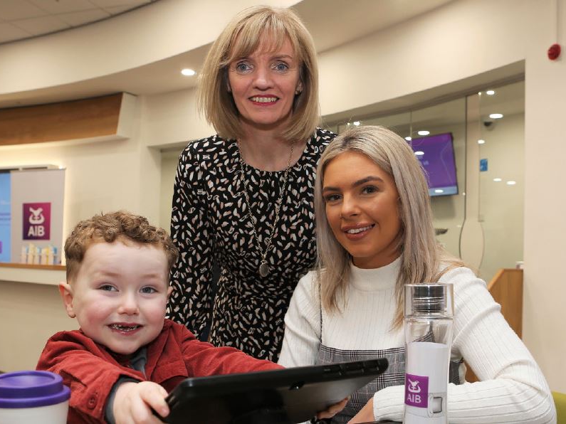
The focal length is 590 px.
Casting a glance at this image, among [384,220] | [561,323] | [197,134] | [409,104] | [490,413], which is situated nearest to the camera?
[490,413]

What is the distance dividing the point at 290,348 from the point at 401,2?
12.8 ft

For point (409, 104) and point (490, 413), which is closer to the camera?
point (490, 413)

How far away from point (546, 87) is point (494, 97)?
949 millimetres

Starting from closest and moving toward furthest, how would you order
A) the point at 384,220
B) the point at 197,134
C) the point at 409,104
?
the point at 384,220 < the point at 409,104 < the point at 197,134

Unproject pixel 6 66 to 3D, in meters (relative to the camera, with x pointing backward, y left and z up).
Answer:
(-8.05, 3.77, 1.98)

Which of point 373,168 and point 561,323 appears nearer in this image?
point 373,168

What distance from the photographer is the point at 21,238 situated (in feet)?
25.8

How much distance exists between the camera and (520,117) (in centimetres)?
442

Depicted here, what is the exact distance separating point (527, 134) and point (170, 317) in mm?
2943

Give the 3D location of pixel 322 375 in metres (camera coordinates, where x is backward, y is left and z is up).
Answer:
(-0.74, -0.05, -0.20)

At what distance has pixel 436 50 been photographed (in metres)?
4.81

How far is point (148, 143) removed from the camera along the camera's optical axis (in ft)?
26.0

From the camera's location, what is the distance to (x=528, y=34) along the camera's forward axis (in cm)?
397

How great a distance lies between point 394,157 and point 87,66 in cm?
658

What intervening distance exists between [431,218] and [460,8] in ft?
11.8

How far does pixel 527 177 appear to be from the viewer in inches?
153

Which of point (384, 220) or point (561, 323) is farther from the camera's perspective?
point (561, 323)

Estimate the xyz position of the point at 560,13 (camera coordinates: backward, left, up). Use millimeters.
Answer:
(-3728, -1738, 1241)

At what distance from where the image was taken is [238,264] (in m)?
1.94

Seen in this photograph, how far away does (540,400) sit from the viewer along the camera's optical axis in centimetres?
117

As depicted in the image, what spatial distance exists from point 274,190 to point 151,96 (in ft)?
21.4

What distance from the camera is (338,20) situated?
510 cm
